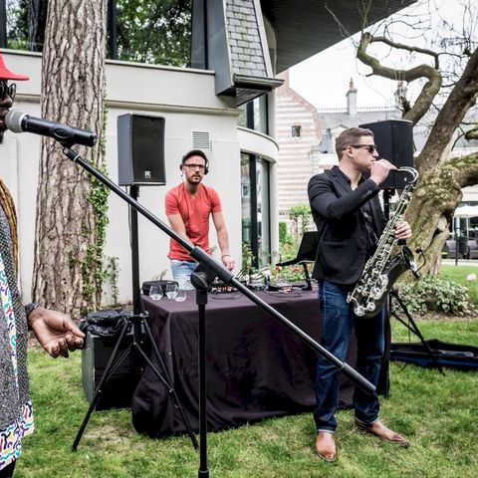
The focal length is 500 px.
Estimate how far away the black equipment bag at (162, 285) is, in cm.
445.7
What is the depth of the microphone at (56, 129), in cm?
165.8
